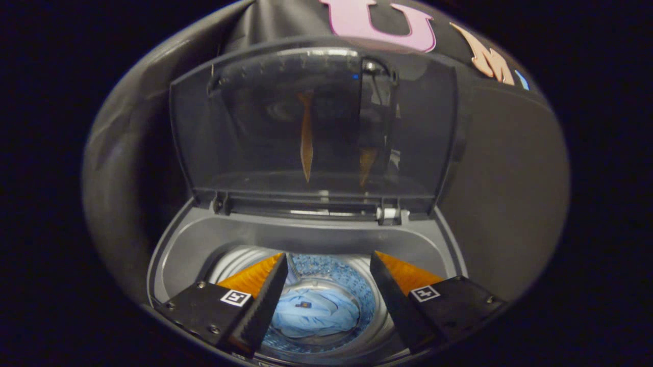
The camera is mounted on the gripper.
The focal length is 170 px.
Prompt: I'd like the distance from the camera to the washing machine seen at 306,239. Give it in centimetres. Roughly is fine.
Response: approximately 25 centimetres

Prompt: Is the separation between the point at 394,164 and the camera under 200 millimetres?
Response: no

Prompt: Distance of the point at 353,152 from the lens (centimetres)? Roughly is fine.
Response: approximately 27 centimetres

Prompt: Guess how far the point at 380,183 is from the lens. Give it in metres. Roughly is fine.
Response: approximately 0.29 metres

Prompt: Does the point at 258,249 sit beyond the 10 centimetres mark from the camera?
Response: yes

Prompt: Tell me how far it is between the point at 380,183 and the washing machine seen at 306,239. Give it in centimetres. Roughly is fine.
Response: approximately 17 centimetres

